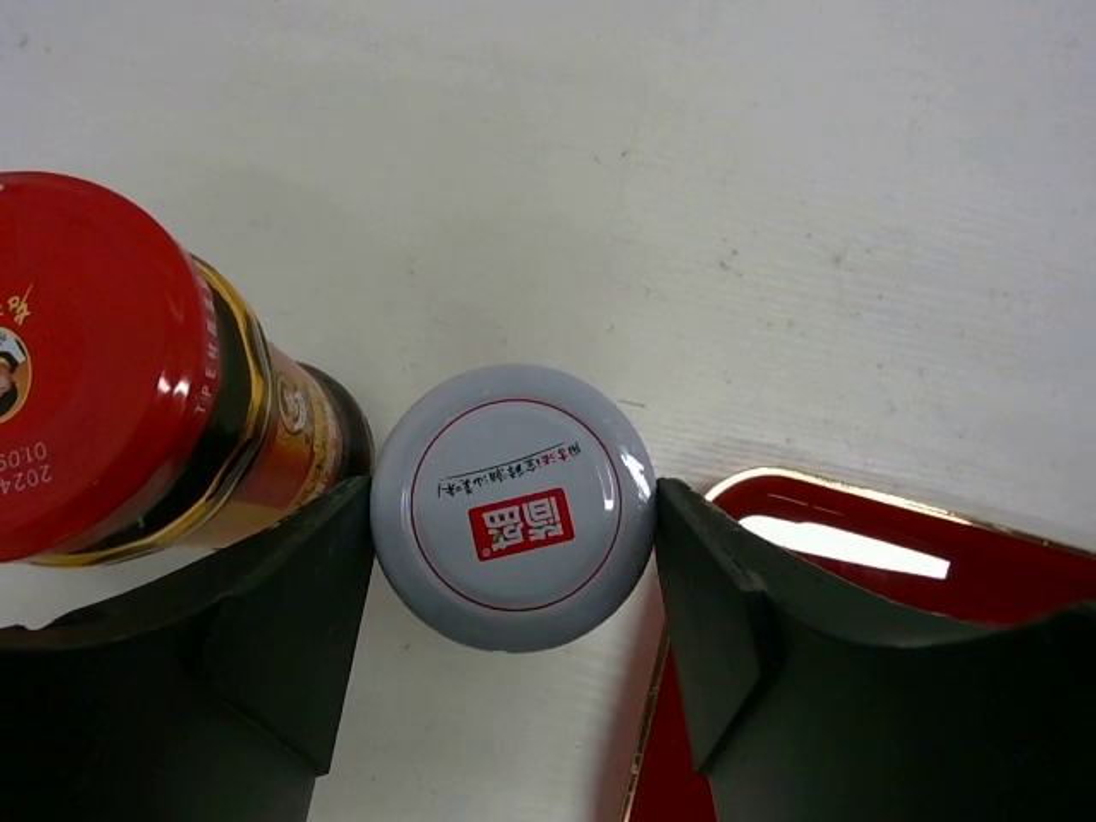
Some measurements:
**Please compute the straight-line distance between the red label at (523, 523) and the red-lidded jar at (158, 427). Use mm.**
69 millimetres.

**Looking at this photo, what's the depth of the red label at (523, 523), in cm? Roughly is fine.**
14 centimetres.

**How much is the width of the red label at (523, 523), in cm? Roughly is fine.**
1 centimetre.

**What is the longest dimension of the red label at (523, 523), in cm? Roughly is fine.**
2 centimetres.

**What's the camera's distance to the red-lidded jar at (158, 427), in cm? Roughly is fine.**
11 centimetres.

